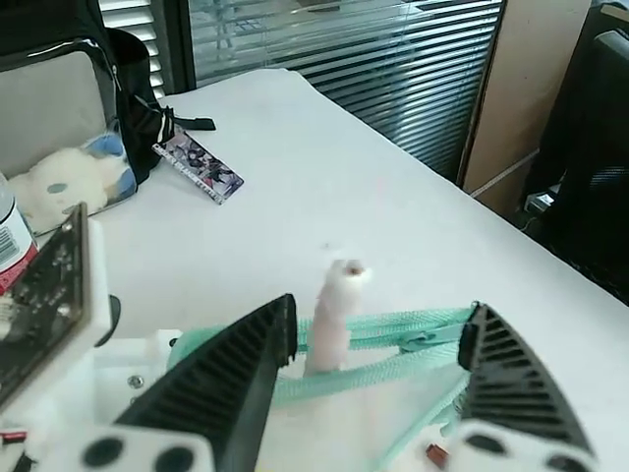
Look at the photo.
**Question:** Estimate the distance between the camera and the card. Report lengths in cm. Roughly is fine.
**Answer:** approximately 52 cm

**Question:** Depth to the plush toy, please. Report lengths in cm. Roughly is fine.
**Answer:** approximately 41 cm

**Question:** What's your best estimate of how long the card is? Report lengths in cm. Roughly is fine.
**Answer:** approximately 10 cm

